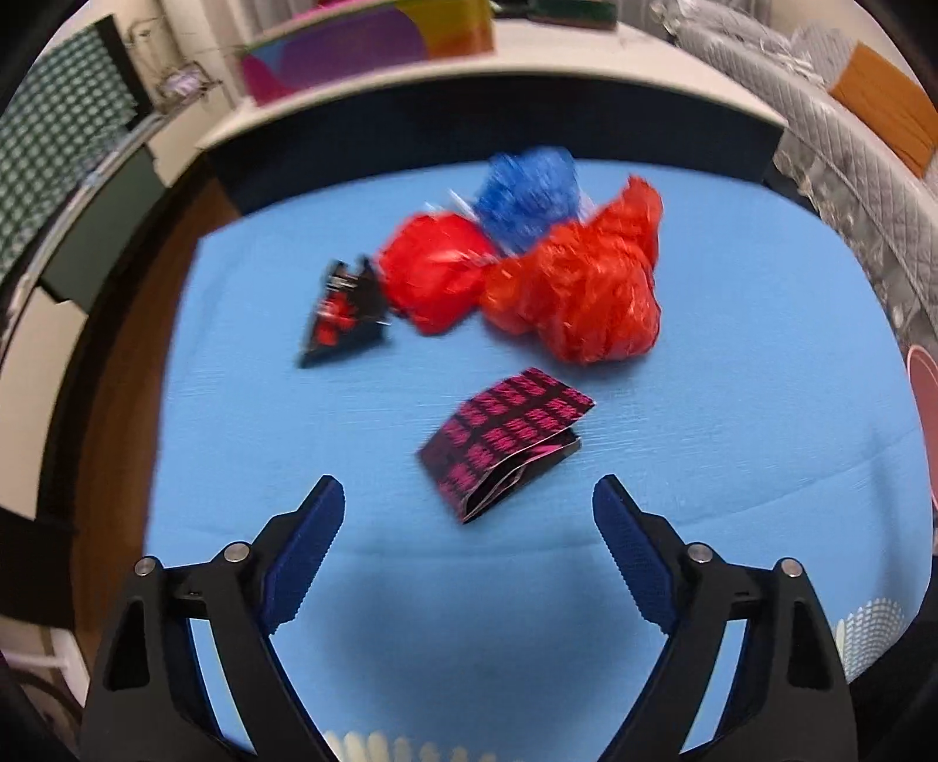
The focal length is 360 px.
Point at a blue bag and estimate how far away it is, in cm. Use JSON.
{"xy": [525, 194], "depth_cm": 18.3}
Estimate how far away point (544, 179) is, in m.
0.181
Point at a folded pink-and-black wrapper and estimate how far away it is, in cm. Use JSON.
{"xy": [505, 446], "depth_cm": 14.2}
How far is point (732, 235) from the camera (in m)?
0.225
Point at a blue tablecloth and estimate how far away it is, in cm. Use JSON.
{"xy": [733, 381], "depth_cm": 17.8}
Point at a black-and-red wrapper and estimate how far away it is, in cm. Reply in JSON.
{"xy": [346, 311], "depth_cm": 20.1}
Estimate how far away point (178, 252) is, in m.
0.858
